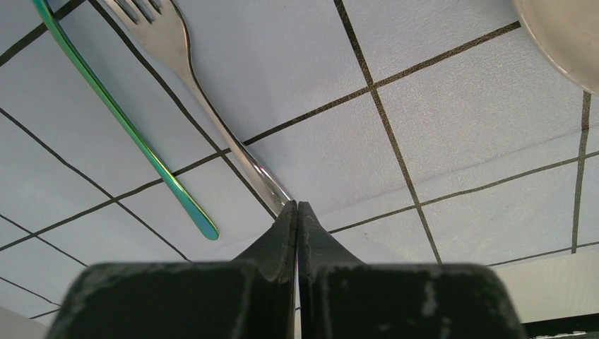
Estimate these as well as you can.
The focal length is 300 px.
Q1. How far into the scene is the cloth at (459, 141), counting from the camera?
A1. 14.9 cm

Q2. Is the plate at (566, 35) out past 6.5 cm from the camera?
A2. yes

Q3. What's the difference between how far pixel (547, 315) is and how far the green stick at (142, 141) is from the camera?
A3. 11.0 cm

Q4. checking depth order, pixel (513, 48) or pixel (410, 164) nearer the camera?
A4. pixel (513, 48)

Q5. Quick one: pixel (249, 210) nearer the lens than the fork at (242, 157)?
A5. no

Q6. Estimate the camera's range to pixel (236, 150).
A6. 15.6 cm

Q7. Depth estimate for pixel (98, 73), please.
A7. 13.2 cm

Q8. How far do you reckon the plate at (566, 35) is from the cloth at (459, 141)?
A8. 5.6 cm

